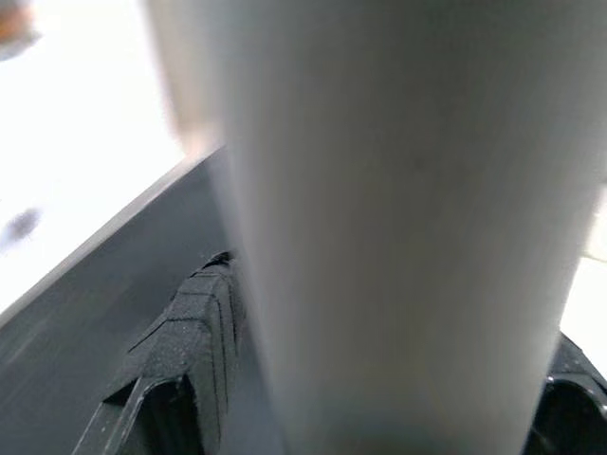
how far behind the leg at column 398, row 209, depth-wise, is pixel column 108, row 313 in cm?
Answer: Estimated 20.1 cm.
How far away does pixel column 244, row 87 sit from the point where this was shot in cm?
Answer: I'd estimate 4.6 cm.
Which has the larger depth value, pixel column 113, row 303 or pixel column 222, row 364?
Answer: Pixel column 113, row 303 is further.
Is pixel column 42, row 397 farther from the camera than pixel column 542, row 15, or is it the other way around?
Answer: Pixel column 42, row 397 is more distant.
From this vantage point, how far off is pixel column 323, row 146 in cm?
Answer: It's about 4.3 cm away.
